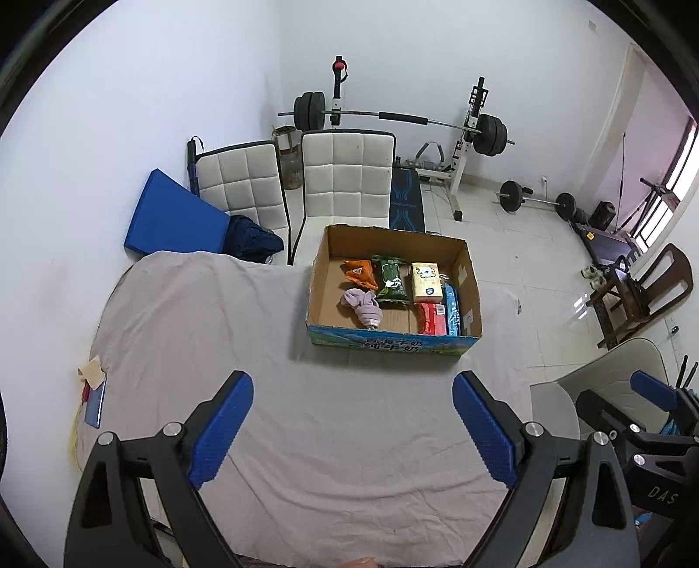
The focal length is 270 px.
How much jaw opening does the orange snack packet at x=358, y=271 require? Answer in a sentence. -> For the orange snack packet at x=358, y=271, the width is 2.5 in.
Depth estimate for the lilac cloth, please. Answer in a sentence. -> The scene depth at the lilac cloth is 22.1 in.
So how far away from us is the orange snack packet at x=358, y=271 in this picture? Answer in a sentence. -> From where the picture was taken, the orange snack packet at x=358, y=271 is about 23.6 in away.
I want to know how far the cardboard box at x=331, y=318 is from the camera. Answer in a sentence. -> From the viewpoint of this photo, the cardboard box at x=331, y=318 is 23.2 in away.
